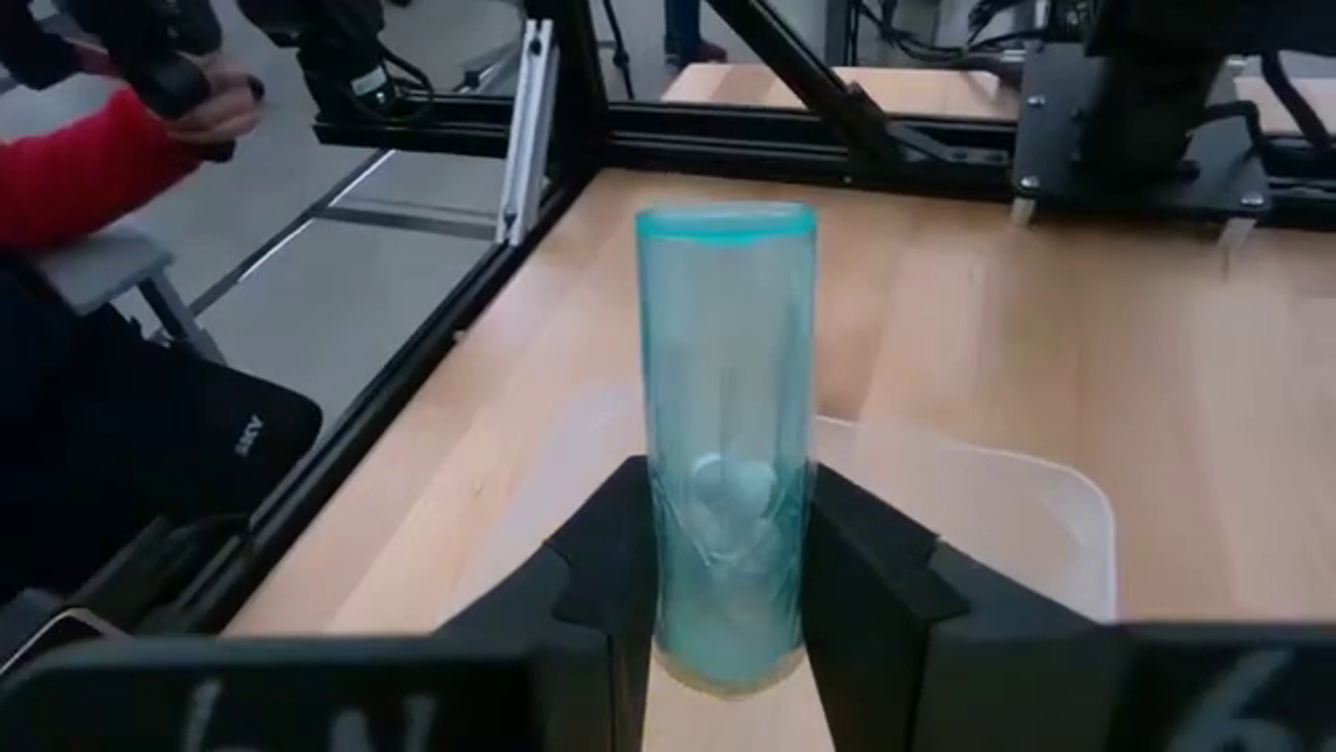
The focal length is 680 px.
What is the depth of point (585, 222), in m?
0.467
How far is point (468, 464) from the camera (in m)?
0.329
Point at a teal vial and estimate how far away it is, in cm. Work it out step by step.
Position in the image: (725, 525)
Edge pixels: (726, 203), (726, 694)
Size in the image = 694 - 203 = 491 px
Actual size: about 6.6 cm
Depth = focal length * actual size / size in the image = 680 * 6.6 / 491 = 9.1 cm
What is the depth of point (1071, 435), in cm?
29.7
